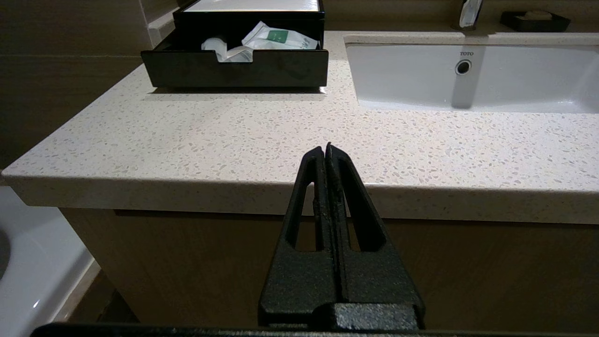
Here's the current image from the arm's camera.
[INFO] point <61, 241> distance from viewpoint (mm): 467
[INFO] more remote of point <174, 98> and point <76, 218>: point <174, 98>
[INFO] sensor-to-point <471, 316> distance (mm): 386
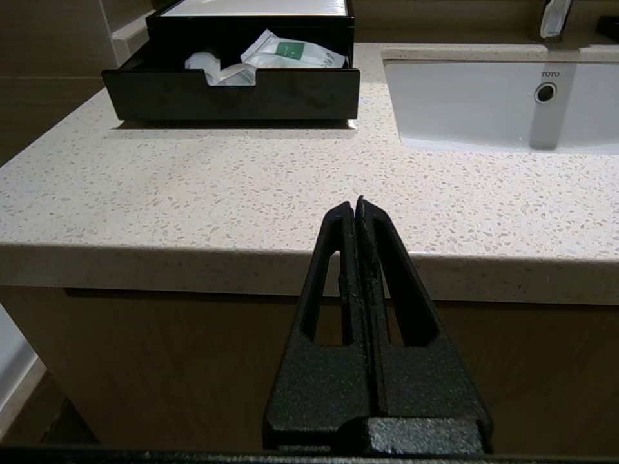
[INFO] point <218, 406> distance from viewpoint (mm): 384
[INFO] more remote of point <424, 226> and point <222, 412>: point <222, 412>
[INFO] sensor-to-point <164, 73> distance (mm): 348
